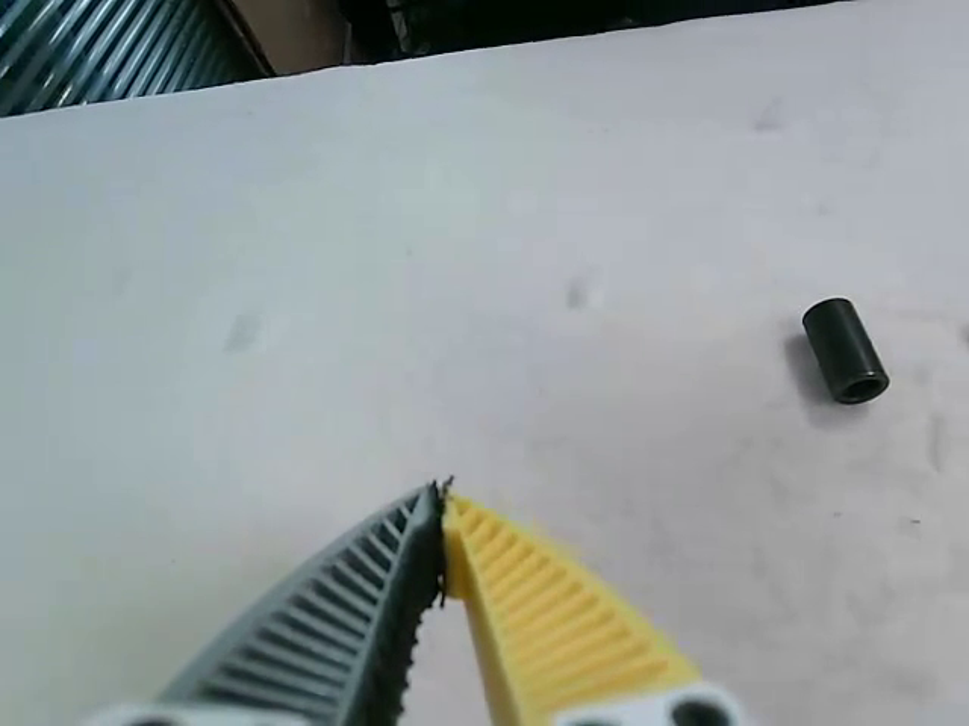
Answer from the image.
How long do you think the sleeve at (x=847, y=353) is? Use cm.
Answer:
3.7 cm.
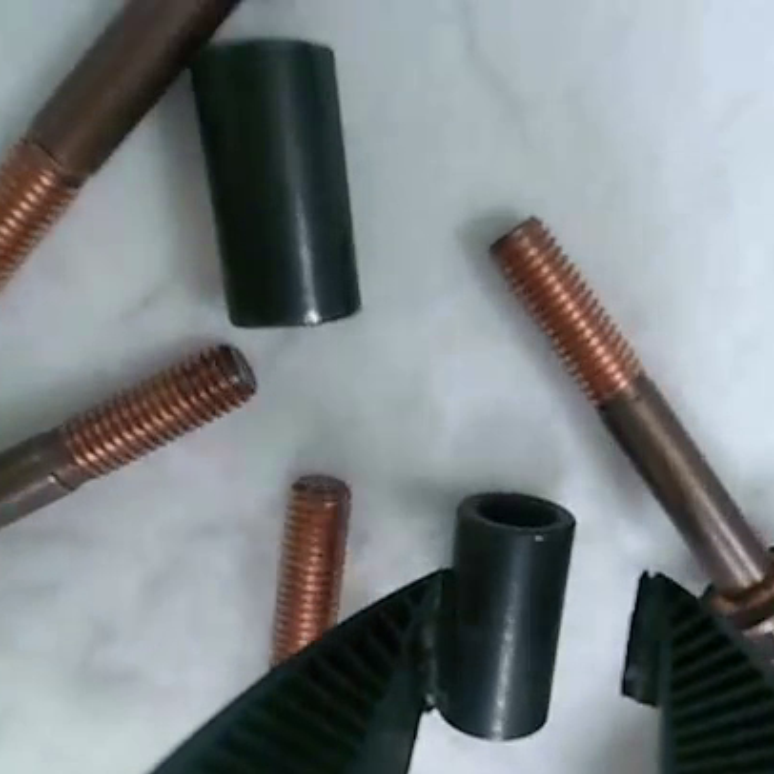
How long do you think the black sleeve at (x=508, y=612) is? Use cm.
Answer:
3.7 cm.
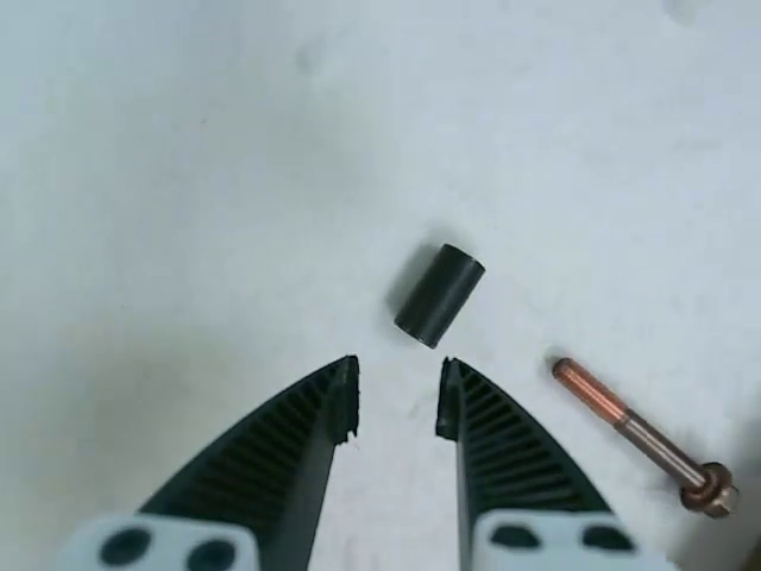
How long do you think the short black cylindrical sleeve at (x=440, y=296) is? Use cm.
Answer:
3.4 cm.
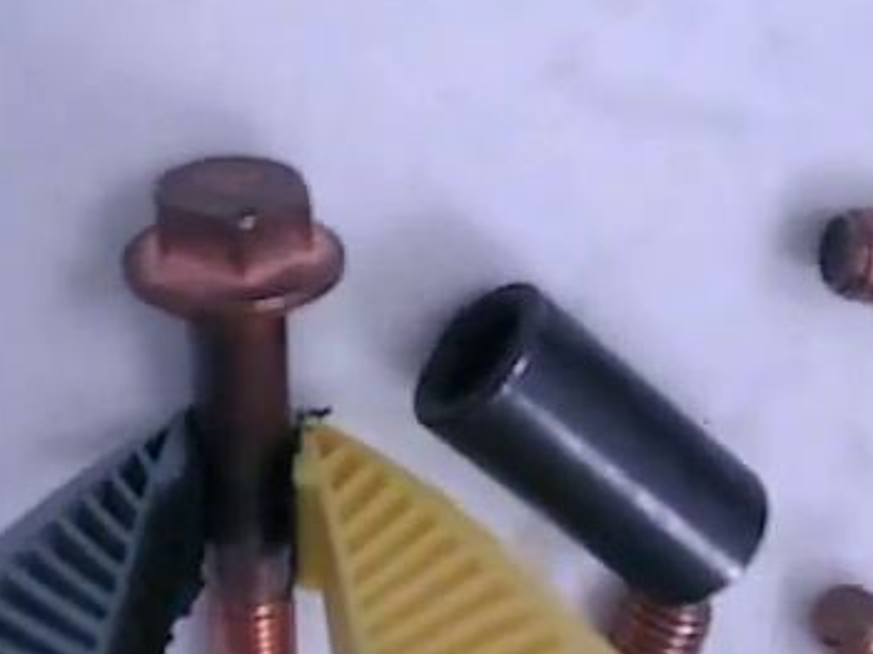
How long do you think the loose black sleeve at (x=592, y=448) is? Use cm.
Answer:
3.9 cm.
